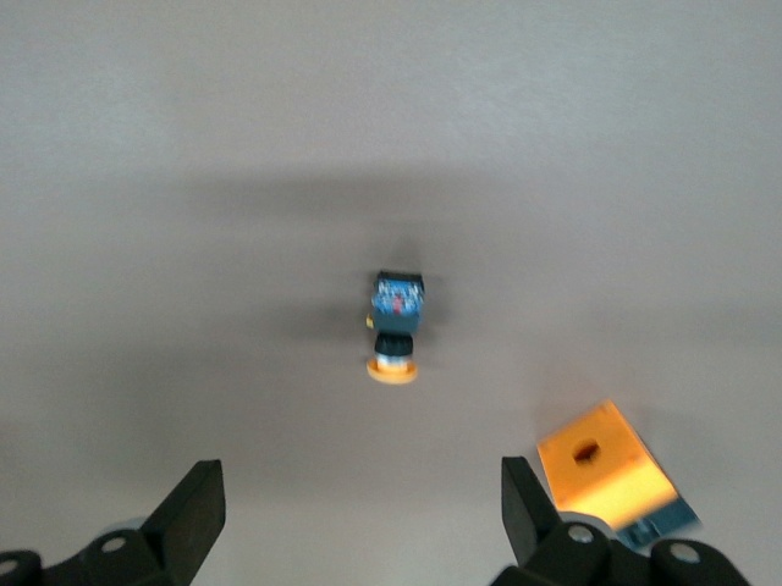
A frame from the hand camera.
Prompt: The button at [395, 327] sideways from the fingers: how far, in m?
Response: Right: 0.014 m

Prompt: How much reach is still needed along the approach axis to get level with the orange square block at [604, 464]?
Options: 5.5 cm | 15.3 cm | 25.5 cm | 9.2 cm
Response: 15.3 cm

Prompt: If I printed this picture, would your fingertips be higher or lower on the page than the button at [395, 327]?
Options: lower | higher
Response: lower

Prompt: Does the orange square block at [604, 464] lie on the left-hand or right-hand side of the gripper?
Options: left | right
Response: right

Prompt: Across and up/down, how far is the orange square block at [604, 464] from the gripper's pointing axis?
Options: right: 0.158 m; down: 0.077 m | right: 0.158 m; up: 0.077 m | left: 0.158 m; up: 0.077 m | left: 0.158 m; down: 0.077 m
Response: right: 0.158 m; down: 0.077 m

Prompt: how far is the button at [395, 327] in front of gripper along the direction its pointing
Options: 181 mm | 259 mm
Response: 181 mm

